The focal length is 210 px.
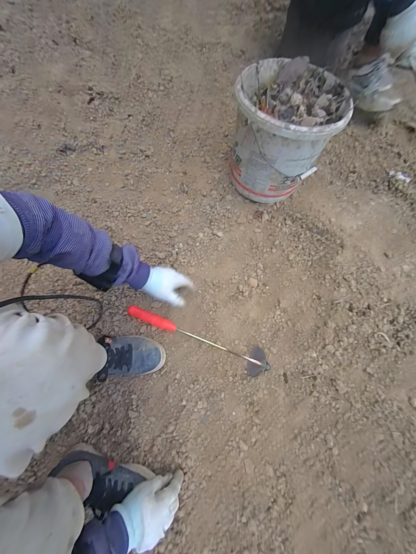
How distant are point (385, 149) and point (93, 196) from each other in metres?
0.990

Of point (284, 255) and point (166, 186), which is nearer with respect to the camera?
point (284, 255)

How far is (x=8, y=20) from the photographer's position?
109.0cm

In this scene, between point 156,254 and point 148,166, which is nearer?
point 156,254

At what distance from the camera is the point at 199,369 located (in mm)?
511

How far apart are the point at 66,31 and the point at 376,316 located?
1.810 meters

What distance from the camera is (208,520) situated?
0.416m

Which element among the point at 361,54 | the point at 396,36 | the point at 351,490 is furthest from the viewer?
the point at 361,54

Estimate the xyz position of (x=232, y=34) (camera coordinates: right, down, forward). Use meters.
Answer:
(0.113, -1.144, 0.987)

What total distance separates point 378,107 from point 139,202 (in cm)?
85.1

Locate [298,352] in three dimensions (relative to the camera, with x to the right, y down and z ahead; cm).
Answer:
(21.9, 18.4, 51.0)

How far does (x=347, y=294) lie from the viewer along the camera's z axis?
54.7 cm

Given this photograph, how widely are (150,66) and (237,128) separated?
0.700 m

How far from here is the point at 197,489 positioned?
433 millimetres

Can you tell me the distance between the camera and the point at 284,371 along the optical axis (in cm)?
49.9

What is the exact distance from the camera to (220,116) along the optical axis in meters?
0.793

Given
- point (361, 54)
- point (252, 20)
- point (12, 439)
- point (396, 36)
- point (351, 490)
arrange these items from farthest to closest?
point (252, 20) → point (361, 54) → point (396, 36) → point (351, 490) → point (12, 439)

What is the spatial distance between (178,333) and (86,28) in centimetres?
154.3

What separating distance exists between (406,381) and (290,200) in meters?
0.556

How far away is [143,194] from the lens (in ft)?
2.297

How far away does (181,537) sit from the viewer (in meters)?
0.407

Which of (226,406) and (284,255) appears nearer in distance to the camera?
(226,406)

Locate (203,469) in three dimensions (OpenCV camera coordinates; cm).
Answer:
(-0.9, 40.6, 44.3)
